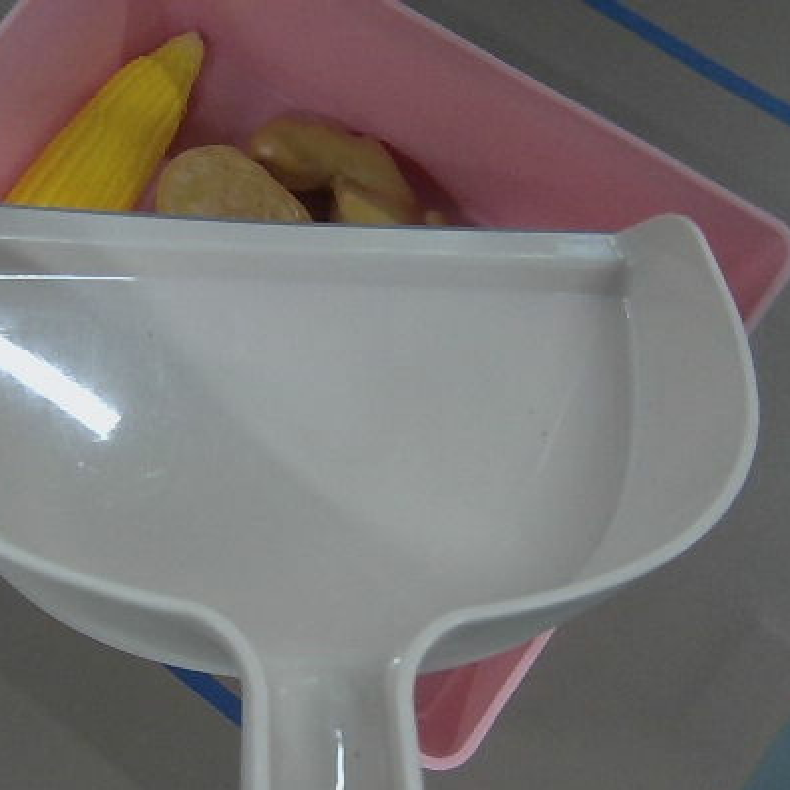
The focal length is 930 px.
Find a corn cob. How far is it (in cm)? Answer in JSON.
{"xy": [100, 164], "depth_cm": 44.9}
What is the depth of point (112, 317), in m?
0.247
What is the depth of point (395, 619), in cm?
21.4
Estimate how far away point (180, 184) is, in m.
0.441
